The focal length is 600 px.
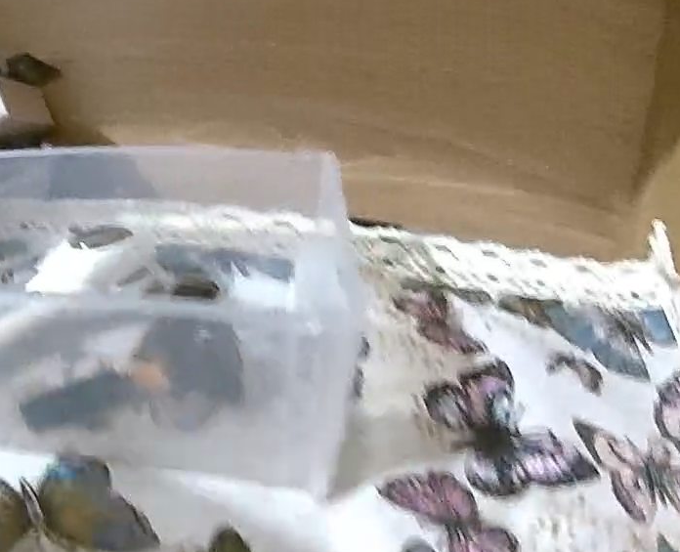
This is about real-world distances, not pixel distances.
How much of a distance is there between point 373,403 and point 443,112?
0.238 m

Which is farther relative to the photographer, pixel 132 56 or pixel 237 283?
pixel 132 56

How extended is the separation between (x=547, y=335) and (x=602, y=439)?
3.10 inches

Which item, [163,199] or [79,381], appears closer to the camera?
[79,381]

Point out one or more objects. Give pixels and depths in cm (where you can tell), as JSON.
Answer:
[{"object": "wooden back wall", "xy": [366, 28], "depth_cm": 38.4}, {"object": "butterfly cloth", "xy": [611, 488], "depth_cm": 23.0}, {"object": "clear plastic bin", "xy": [63, 380]}]

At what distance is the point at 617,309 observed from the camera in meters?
0.349

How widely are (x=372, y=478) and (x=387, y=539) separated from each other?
0.027 m

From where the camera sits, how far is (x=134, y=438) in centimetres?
19.3

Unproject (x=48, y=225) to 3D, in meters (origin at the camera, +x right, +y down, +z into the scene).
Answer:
(-0.177, -0.038, 0.346)

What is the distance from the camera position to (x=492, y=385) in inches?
10.89

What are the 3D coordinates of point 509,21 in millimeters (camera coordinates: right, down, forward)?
(124, -175, 375)

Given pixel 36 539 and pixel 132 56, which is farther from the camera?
pixel 132 56

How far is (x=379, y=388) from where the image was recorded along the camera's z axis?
258 millimetres

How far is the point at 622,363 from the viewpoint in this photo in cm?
31.5

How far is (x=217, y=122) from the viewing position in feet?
1.358

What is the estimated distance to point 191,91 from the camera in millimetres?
403

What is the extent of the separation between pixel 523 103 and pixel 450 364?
0.216 m

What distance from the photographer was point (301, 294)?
0.320 meters
